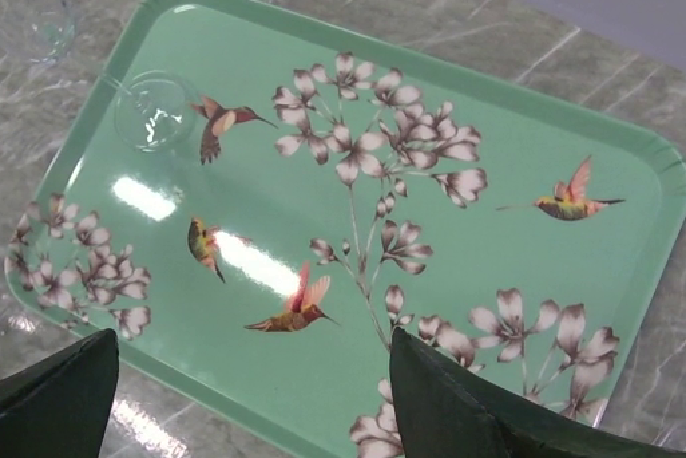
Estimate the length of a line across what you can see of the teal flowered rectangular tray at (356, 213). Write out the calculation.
True span ≈ 44.9 cm
Edge pixels: (75, 121), (622, 365)
Span in pixels = √((622 - 75)² + (365 - 121)²) = 599 px
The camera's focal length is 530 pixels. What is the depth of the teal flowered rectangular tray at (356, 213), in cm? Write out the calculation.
Depth = focal length · true span / span in pixels = 530 · 44.9 / 599 = 39.7 cm
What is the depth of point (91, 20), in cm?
47.9
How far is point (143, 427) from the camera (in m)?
0.403
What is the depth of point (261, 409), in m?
0.386
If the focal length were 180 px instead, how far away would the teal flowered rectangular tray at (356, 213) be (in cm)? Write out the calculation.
Depth = focal length · true span / span in pixels = 180 · 44.9 / 599 = 13.5 cm
